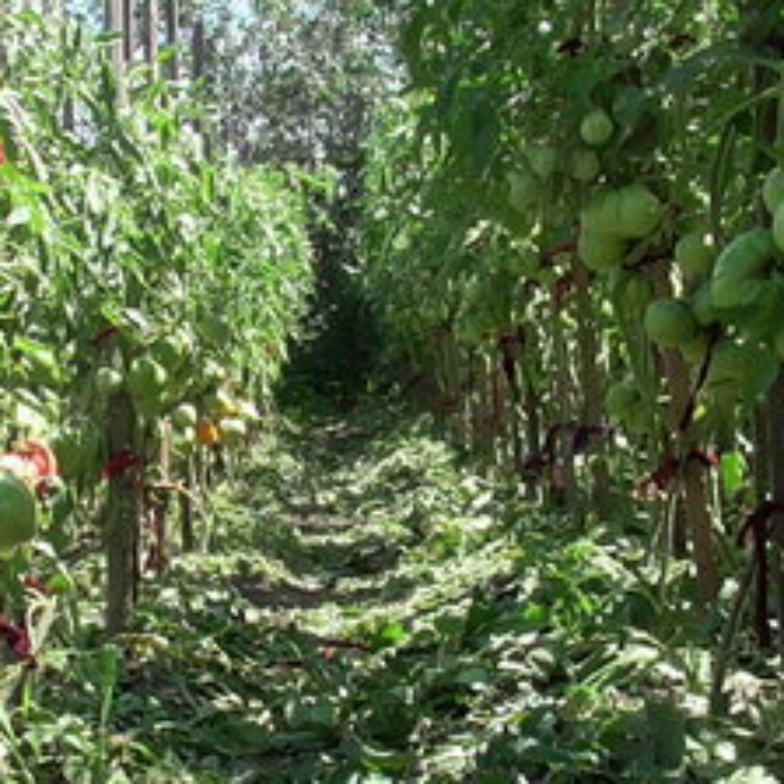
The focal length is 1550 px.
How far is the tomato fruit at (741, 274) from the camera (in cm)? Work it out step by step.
Endpoints: (756, 228), (728, 311)
True size ~ 10.9 cm
Apparent size = sqrt((756 - 728)**2 + (311 - 228)**2) = 88 px
Distance from the camera = focal length * true size / apparent size = 1550 * 10.9 / 88 = 192.0 cm
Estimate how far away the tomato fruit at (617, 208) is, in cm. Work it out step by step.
Endpoints: (581, 215), (664, 215)
True size ~ 16.7 cm
Apparent size = 664 - 581 = 83 px
Distance from the camera = focal length * true size / apparent size = 1550 * 16.7 / 83 = 311.9 cm
